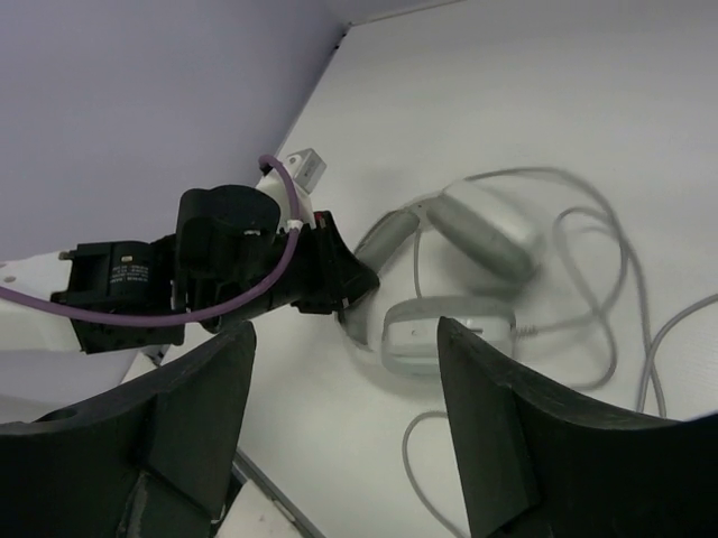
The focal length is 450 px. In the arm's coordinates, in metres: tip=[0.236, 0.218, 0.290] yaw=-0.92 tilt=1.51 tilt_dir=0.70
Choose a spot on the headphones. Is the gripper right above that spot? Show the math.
Headphones: pixel (477, 219)
Spot straight below the gripper: (566, 465)
Offset right in the picture ≈ 0.001 m
Offset up in the picture ≈ 0.169 m
Picture right, in the arm's axes = (cos(yaw), sin(yaw)) = (cos(-0.92), sin(-0.92)) = (0.606, -0.796)
Picture up, in the arm's axes = (-sin(yaw), cos(yaw)) = (0.796, 0.606)
Move = offset right × picture right + offset up × picture up = 0.001 × (0.606, -0.796) + 0.169 × (0.796, 0.606) = (0.135, 0.102) m
Goal = tip + move = (0.236, 0.218) + (0.135, 0.102) = (0.371, 0.320) m
Length of the move = √(0.135² + 0.102²) = 0.169 m
Lined up (within 0.02 m)? 0.169 ≥ 0.02, so no
